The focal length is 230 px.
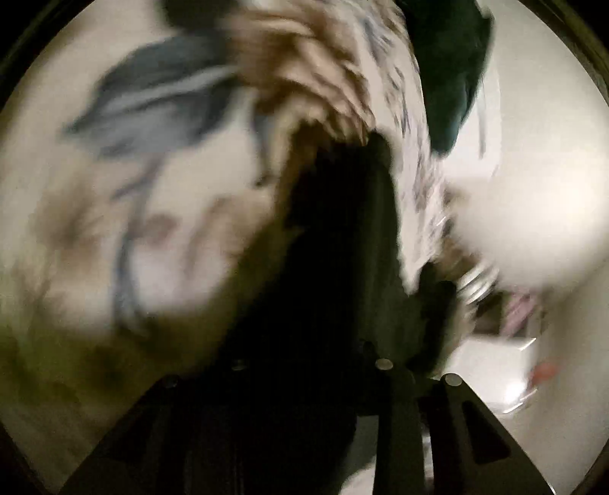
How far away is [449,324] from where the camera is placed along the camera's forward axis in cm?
40.9

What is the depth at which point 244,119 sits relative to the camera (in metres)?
0.064

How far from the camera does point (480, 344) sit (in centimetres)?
212.0

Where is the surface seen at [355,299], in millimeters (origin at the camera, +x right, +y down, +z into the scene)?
(19, 17, 86)

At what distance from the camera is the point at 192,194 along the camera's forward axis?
56mm

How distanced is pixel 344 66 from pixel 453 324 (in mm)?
503

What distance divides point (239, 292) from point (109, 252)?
0.045 metres

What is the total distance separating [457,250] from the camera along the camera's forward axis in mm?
2032

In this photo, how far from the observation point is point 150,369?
2.00 inches

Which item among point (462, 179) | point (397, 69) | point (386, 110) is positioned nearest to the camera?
point (386, 110)

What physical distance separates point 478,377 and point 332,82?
3.080m

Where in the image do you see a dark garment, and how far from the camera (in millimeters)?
(334, 236), 96 millimeters

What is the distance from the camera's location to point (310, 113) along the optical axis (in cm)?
9.2

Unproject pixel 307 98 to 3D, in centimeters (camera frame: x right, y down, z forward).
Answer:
(0.1, -7.1, 8.7)

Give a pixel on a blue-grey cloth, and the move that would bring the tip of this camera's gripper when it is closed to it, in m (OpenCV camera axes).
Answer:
(153, 111), offset (-0.038, -0.071, -0.091)

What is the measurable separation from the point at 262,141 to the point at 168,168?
0.036m

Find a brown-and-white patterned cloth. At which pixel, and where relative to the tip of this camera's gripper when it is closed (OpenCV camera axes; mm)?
(312, 64), offset (4, -129, -46)

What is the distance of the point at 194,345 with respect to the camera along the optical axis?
0.063 metres

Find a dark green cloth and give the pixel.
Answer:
(448,67)

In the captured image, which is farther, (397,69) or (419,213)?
(419,213)

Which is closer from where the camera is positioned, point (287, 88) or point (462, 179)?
point (287, 88)
